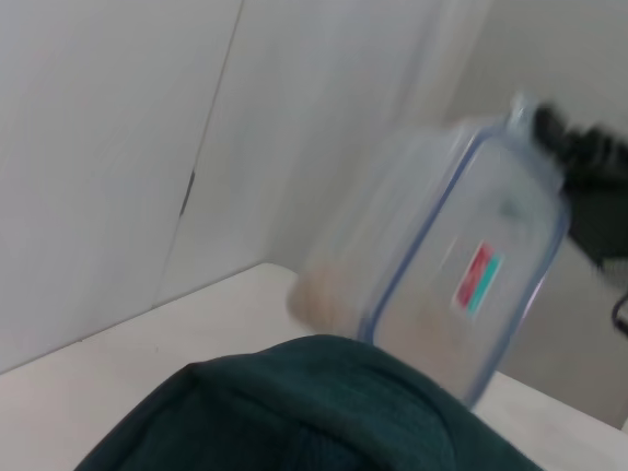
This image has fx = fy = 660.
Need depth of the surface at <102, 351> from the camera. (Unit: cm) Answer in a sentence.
From where the picture was taken, the surface at <102, 351> is about 54.7 cm away.

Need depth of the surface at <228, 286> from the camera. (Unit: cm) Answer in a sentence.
From where the picture was taken, the surface at <228, 286> is about 76.1 cm away.

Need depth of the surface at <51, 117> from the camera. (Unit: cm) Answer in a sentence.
From where the picture was taken, the surface at <51, 117> is about 40.4 cm away.

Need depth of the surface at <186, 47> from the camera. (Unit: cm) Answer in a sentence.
From where the picture was taken, the surface at <186, 47> is about 49.8 cm away.

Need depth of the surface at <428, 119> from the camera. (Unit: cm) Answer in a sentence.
From where the picture was taken, the surface at <428, 119> is about 137.8 cm away.

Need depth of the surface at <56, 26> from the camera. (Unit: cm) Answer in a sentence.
From where the picture was taken, the surface at <56, 26> is about 37.7 cm away.

